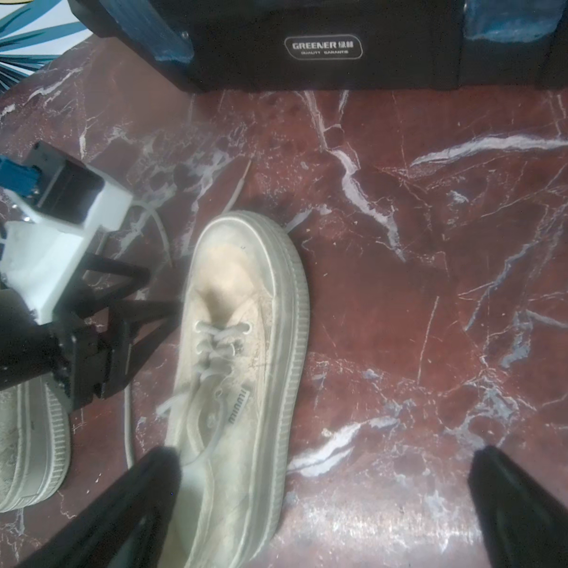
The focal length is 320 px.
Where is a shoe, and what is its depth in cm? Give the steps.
Position in the image: (243, 341)
Edge pixels: (174, 385), (294, 403)
Apparent size = √((294 - 174)² + (403 - 385)²) = 121 px
True size ≈ 9.1 cm
Depth = focal length · true size / apparent size = 320 · 9.1 / 121 = 24.1 cm
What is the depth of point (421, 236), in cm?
24.6
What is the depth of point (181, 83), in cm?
34.0
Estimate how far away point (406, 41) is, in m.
0.21
